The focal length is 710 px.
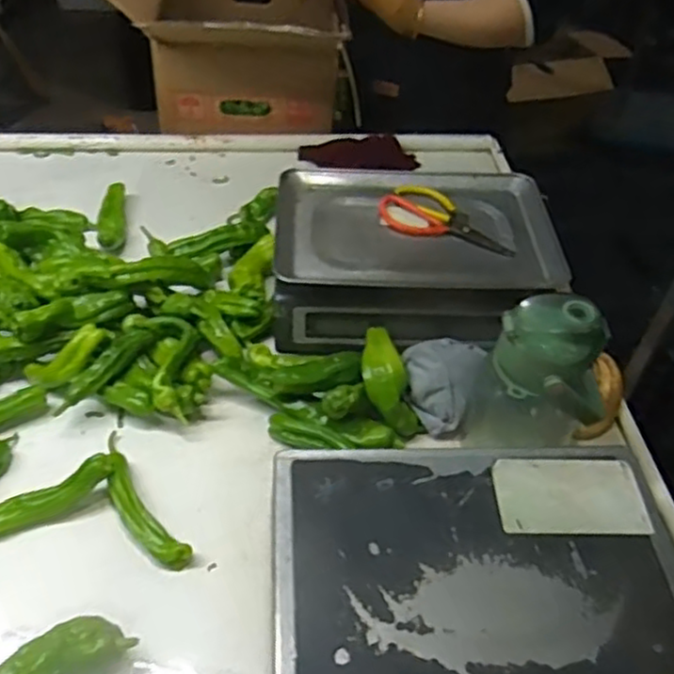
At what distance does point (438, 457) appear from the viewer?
2.096 feet

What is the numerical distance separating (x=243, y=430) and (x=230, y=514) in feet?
0.351

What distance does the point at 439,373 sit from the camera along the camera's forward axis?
76.1 cm

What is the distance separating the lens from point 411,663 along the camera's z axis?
1.671 feet

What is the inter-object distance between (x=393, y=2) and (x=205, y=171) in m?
0.377

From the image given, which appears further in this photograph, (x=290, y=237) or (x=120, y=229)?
(x=120, y=229)

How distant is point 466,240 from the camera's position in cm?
87.3

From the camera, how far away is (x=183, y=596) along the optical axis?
64.0 centimetres

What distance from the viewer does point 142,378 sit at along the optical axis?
0.790 metres

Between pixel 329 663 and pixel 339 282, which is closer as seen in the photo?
pixel 329 663

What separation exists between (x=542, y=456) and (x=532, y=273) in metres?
0.261

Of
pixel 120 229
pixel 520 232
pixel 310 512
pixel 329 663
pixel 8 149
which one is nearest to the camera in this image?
pixel 329 663

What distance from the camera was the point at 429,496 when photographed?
2.003 ft

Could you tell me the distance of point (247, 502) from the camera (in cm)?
71.7

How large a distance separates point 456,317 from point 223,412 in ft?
0.922

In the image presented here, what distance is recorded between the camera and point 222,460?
0.757m

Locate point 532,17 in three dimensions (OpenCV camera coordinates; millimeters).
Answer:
(282, -460, 1054)

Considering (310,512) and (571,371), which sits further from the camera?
(571,371)

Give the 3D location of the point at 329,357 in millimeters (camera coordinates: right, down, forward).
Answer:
(-8, 23, 792)

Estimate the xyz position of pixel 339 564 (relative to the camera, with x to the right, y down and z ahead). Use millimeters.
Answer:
(2, 181, 560)

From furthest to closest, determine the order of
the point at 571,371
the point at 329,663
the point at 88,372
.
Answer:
the point at 88,372 → the point at 571,371 → the point at 329,663

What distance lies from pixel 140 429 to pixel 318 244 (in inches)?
11.57

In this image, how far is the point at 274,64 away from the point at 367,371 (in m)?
0.623
